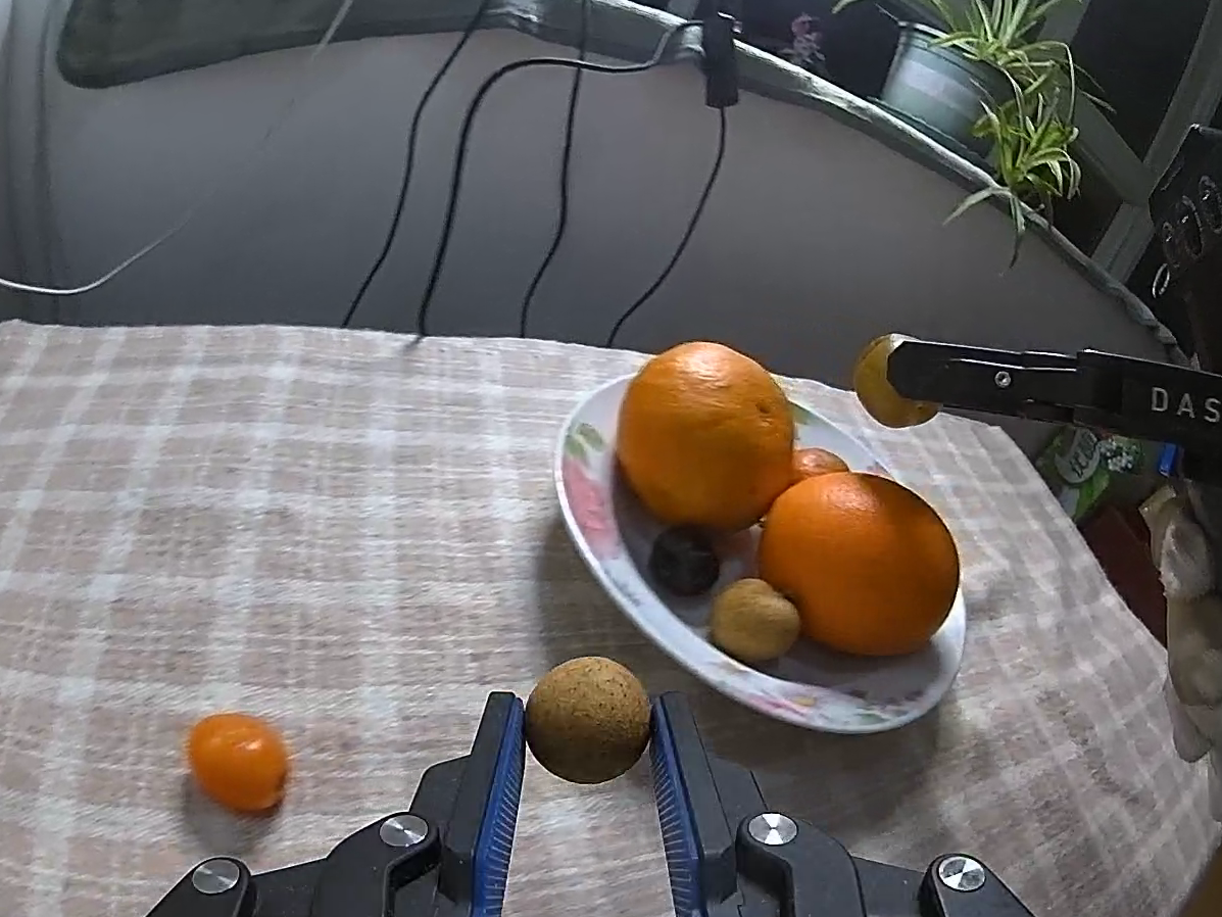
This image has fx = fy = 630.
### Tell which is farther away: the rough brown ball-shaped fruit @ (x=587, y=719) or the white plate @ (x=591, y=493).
The white plate

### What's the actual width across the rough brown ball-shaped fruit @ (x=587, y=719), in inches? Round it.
1 in

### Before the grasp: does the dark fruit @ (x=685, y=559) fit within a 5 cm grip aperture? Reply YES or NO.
YES

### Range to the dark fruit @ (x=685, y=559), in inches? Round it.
8 in

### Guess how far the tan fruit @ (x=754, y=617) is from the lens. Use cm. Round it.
20 cm

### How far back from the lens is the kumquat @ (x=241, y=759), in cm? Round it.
13 cm

